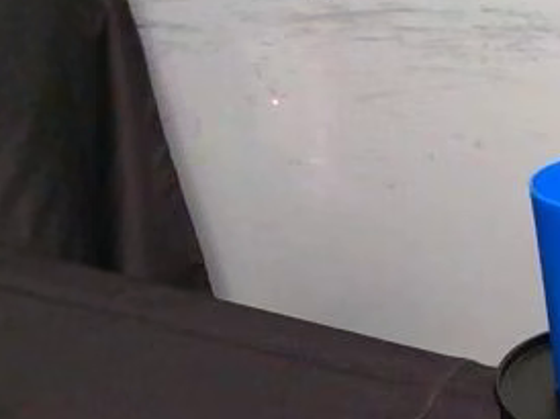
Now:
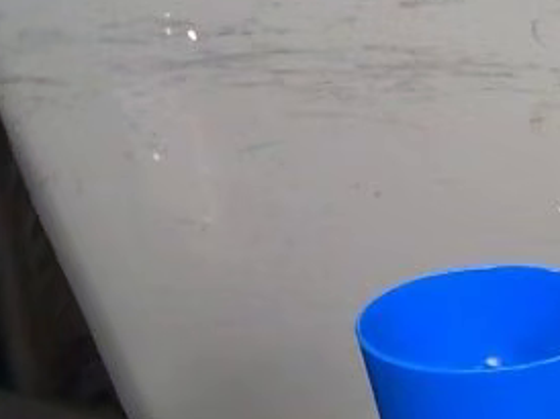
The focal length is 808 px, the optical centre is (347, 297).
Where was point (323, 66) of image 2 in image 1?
[443, 25]
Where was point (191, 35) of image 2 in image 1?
out of view
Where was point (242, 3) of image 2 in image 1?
out of view
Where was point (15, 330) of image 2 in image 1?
[131, 252]
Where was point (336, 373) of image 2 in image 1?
[421, 308]
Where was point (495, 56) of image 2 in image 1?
out of view
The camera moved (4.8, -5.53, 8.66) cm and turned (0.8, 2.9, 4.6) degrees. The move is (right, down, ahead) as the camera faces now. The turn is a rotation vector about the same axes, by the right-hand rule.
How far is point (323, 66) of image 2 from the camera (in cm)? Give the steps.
Match in image 1: (443, 25)
Lens distortion: small
With the camera's turn undone = (443, 25) rotated by (-0.8, -2.9, -4.6) degrees = (380, 33)
Parallax in x = 380 - 323 = 57 px
Pixels from centre = 380 - 347 = 33 px
Depth = (focal length * move right - pixels from centre * move ahead) / parallax = (808 * 4.8 - 33 * 8.66) / 57 = (3878.4 - 285.78) / 57 = 3592.62 / 57 = 63.0 cm
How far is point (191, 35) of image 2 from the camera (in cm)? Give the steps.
Match in image 1: out of view, so can't triangulate
Estimated depth: about 69.3 cm
